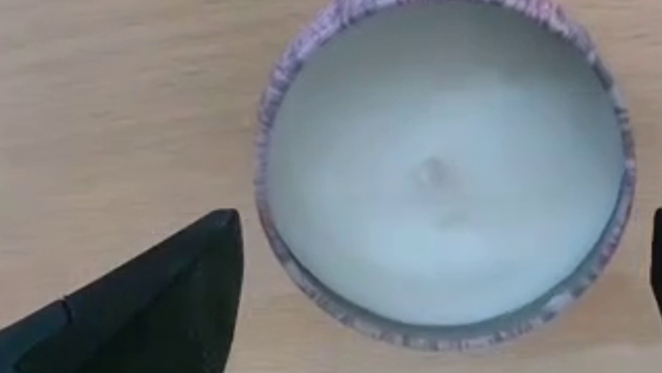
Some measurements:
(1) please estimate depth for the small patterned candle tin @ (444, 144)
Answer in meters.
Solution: roughly 0.111 meters
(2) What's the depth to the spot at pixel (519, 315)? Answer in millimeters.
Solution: roughly 114 millimeters
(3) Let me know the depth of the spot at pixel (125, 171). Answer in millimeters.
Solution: roughly 149 millimeters
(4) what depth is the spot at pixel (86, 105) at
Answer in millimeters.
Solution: roughly 145 millimeters
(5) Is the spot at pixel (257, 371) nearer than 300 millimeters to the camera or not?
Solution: yes
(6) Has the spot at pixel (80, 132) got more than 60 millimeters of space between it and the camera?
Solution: yes
